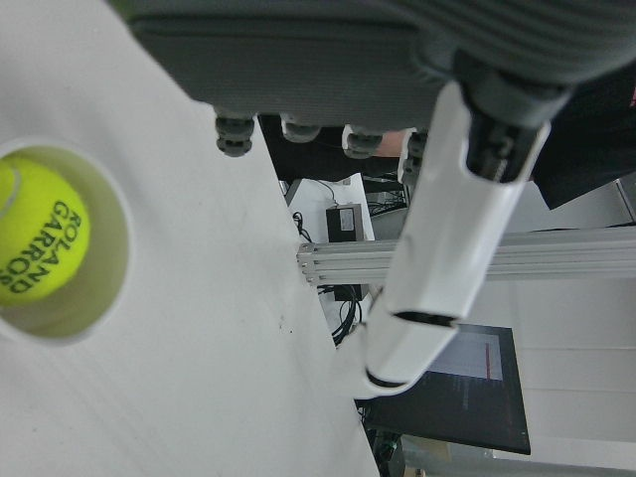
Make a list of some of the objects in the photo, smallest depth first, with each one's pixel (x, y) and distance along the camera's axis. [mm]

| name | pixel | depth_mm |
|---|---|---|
| yellow tennis ball | [45, 225] | 204 |
| white cup | [73, 312] | 233 |
| black computer monitor | [471, 394] | 998 |
| black power supply box | [344, 222] | 1037 |

